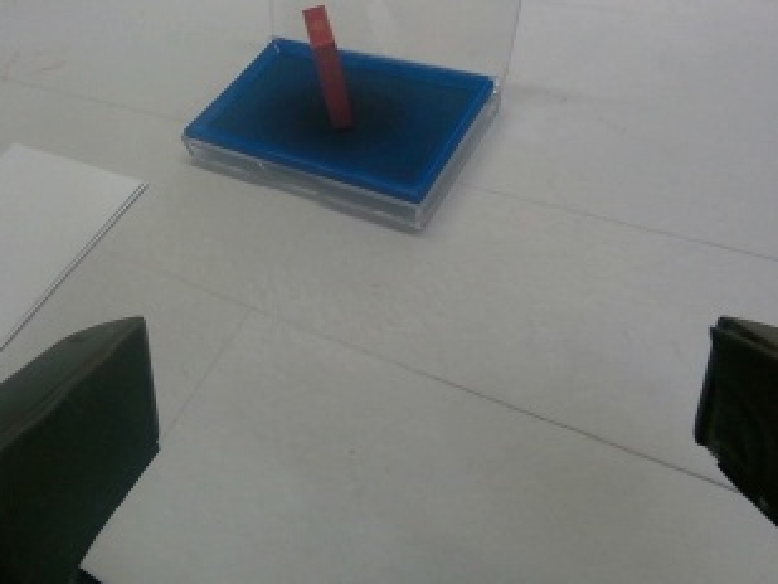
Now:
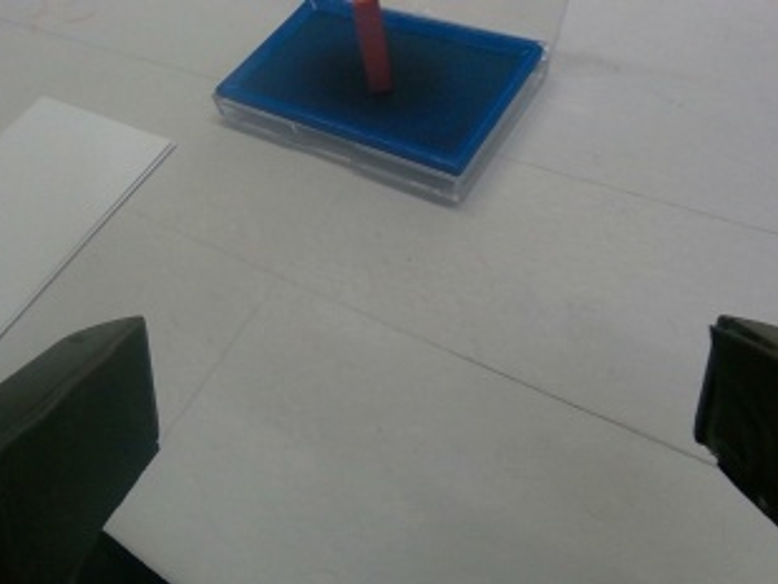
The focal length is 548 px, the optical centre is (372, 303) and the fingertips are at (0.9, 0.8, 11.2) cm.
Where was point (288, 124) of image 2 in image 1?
[255, 162]
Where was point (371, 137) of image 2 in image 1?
[335, 171]
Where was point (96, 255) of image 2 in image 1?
[71, 294]
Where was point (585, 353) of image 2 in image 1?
[548, 367]
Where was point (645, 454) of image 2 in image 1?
[613, 462]
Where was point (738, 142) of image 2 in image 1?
[679, 162]
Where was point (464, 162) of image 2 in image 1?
[424, 191]
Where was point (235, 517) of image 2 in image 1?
[213, 546]
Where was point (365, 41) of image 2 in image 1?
[325, 81]
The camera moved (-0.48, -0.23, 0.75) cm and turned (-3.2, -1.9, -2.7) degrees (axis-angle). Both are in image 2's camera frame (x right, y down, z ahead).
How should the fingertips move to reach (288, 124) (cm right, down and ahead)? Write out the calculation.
Same point in image 1: (255, 162)
Lens distortion: small
Corrected for the turn = (255, 162) rotated by (3.2, 1.9, 2.7) degrees = (280, 125)
Disparity in x = 280 - 288 = -8 px, too small to triangulate
Depth by eye ≈ 25.0 cm
Right of the camera = (x - centre x) * depth / focal length = (288 - 372) * 25.0 / 548 = -3.8 cm
Down from the camera = (y - centre y) * depth / focal length = (124 - 303) * 25.0 / 548 = -8.2 cm
From the fingertips = (right, down, depth) - fingertips = (-3.8, -8.2, 25.0) - (0.9, 0.8, 11.2) = (-4.7, -9.0, 13.8) cm
If I closed now, would that point be between the fingertips? no
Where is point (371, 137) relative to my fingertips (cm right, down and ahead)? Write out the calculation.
Same point in image 1: (335, 171)
Lens distortion: small
Corrected for the turn = (335, 171) rotated by (3.2, 1.9, 2.7) degrees = (360, 137)
Disparity in x = 360 - 371 = -11 px
Pixels from centre = 360 - 372 = -12 px
Depth = (focal length * move right - pixels from centre * move ahead) / disparity = (548 * (-0.48) - (-12) * 0.75) / (-11) = (-263.04 - (-9)) / (-11) = -254.04 / (-11) = 23.1 cm
Right of the camera = (x - centre x) * depth / focal length = (371 - 372) * 23.1 / 548 = 0.0 cm
Down from the camera = (y - centre y) * depth / focal length = (137 - 303) * 23.1 / 548 = -7.0 cm
From the fingertips = (right, down, depth) - fingertips = (0.0, -7.0, 23.1) - (0.9, 0.8, 11.2) = (-0.9, -7.8, 11.9) cm
If I closed now, would that point be between the fingertips? no
